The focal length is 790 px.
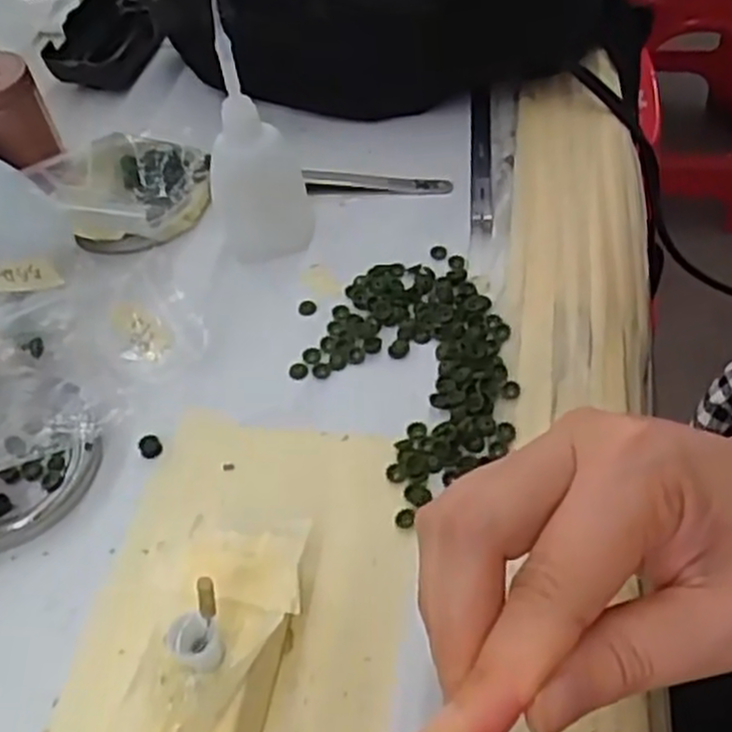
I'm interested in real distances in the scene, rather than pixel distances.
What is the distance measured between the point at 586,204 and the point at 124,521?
262 mm

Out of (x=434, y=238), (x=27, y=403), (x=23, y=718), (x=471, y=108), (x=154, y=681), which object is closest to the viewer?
(x=154, y=681)

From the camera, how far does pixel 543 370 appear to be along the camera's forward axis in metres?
0.335

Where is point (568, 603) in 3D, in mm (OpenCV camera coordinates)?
(45, 53, 175)

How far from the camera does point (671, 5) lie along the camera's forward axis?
117.1cm

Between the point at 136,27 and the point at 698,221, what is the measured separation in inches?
47.03

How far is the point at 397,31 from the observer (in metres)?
0.397

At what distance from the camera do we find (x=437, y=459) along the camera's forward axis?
1.034 feet

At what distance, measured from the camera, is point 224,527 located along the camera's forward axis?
272 mm

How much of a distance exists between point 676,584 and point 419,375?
16.7 cm

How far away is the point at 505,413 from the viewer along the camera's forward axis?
1.065 ft

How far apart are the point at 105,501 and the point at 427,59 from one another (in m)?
0.275

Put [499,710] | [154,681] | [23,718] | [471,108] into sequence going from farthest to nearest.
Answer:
[471,108] > [23,718] > [154,681] > [499,710]

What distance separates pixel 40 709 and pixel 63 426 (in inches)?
4.29

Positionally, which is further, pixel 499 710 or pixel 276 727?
pixel 276 727

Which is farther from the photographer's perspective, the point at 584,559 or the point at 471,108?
the point at 471,108

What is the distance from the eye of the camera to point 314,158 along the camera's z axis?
42.6cm

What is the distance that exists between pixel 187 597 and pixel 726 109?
5.658ft

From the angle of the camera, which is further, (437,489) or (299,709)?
(437,489)

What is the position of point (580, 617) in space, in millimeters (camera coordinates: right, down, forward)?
(48, 56, 175)

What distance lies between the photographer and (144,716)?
236 mm

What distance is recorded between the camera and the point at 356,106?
1.482 feet

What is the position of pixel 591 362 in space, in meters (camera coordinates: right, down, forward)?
(0.097, -0.001, 0.336)
